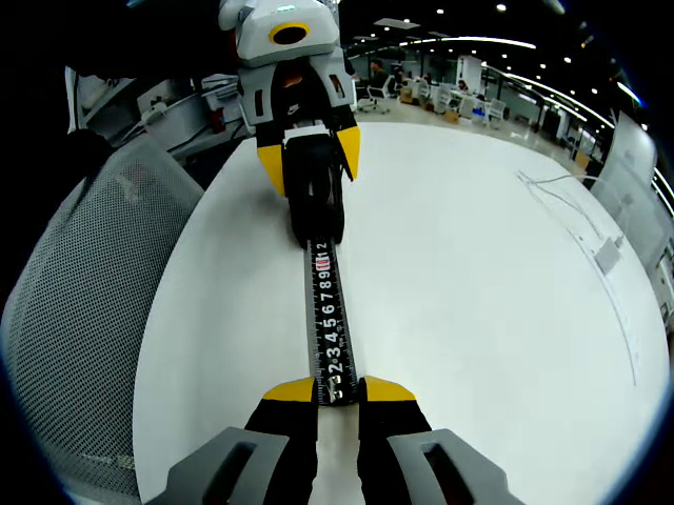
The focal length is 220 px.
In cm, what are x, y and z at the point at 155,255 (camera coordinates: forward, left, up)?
(21.4, 23.5, 1.7)

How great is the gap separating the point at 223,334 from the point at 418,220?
8.15 inches

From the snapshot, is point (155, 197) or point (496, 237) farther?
point (155, 197)

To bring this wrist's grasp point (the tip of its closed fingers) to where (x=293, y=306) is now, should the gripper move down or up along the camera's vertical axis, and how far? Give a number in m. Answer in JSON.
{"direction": "up", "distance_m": 0.033}

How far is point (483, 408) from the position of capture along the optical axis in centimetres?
10.2

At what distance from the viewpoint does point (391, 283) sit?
17.0 centimetres

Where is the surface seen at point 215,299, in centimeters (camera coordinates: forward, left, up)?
(16.8, 10.5, -2.7)

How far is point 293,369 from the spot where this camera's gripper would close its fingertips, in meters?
0.034

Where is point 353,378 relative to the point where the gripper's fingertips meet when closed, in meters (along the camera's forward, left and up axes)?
(-0.011, -0.004, 0.000)

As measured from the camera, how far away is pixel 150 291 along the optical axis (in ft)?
0.633

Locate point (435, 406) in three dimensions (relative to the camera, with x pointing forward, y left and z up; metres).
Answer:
(0.110, -0.060, -0.086)

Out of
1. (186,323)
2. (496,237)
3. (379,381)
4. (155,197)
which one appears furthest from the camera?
(155,197)

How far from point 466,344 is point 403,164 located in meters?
0.264

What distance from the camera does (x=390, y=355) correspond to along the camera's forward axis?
0.135 metres

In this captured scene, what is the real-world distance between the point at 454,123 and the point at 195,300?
438.2 centimetres

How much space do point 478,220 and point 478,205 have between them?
0.109 ft

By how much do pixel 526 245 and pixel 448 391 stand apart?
0.193 metres

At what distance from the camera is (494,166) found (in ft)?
1.021

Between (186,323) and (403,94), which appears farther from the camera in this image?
(403,94)

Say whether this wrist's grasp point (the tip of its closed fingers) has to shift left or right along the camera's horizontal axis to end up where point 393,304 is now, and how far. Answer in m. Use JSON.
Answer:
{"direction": "right", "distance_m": 0.036}

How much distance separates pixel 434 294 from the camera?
6.34 inches

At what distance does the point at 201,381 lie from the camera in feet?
0.405

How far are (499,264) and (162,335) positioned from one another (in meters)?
0.317

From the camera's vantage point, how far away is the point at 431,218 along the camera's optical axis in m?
0.216

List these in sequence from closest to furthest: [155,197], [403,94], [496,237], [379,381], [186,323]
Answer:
1. [379,381]
2. [186,323]
3. [496,237]
4. [155,197]
5. [403,94]

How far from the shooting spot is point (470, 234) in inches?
7.88

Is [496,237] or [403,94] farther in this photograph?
[403,94]
